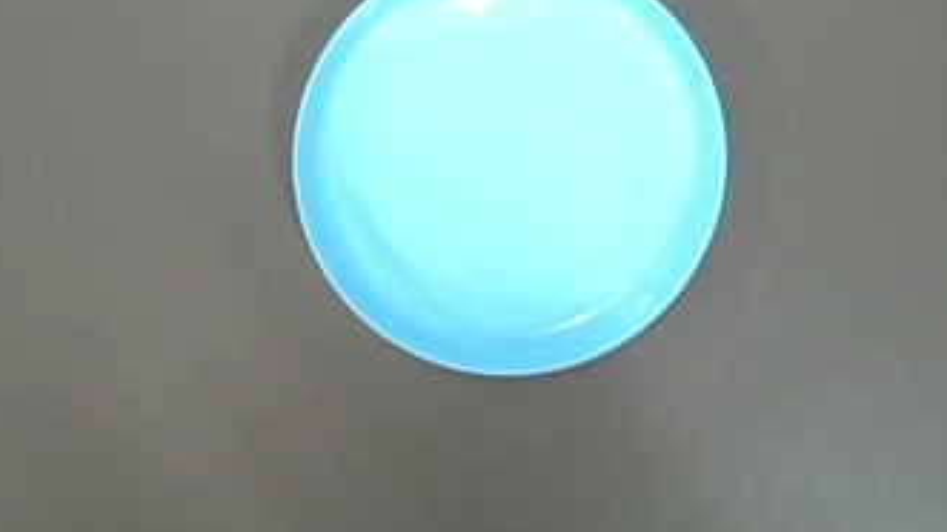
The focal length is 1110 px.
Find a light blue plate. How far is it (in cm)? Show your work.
Pixel: (510, 118)
Opposite edges: (357, 311), (663, 6)
Size in pixels = √((663 − 357)² + (311 − 6)²) = 432 px
Physical size ≈ 18.5 cm
Depth = focal length × physical size / size in pixels = 1110 × 18.5 / 432 = 47.5 cm
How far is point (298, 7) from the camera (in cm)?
47.9
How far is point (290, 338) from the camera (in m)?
0.505
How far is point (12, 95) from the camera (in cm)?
48.4
